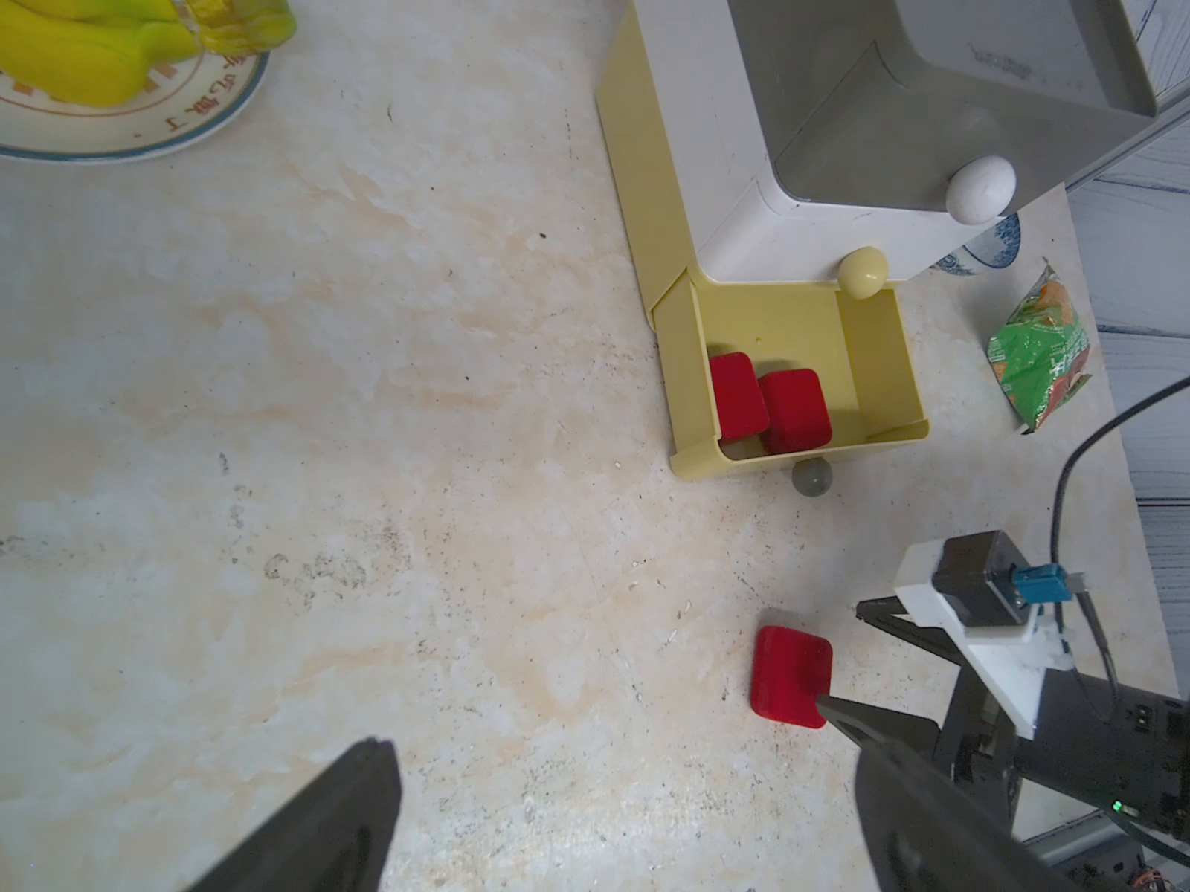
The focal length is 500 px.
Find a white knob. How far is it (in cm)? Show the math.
Position in the image: (984, 183)
Opposite edges: (962, 168), (1001, 212)
Apparent span = sqrt((1001 - 962)^2 + (212 - 168)^2) = 59 px
Actual span: about 2.9 cm
Depth = focal length * actual span / apparent span = 500 * 2.9 / 59 = 24.6 cm
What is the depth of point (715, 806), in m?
0.32
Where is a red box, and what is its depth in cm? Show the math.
Position in the image: (790, 655)
Opposite edges: (753, 672), (830, 681)
Apparent span = sqrt((830 - 753)^2 + (681 - 672)^2) = 78 px
Actual span: about 5.4 cm
Depth = focal length * actual span / apparent span = 500 * 5.4 / 78 = 34.6 cm
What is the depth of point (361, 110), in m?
0.32
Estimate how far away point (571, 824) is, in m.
0.29
